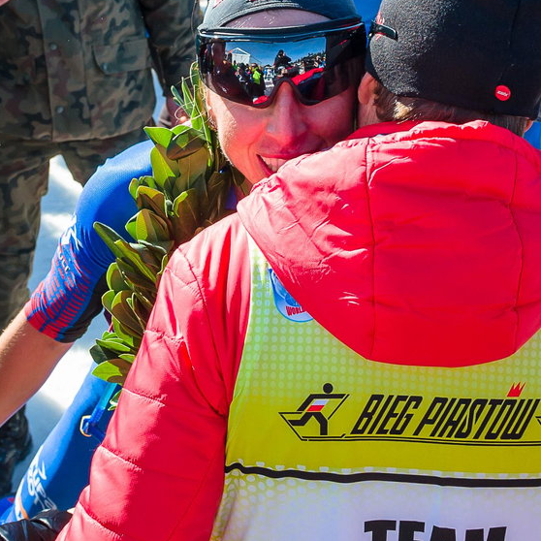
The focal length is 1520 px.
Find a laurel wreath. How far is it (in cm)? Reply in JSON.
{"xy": [162, 224], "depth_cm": 212.6}
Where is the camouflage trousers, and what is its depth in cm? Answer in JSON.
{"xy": [8, 213], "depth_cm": 319.8}
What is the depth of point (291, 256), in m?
1.716
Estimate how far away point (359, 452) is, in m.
1.743
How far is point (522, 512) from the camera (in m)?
1.750
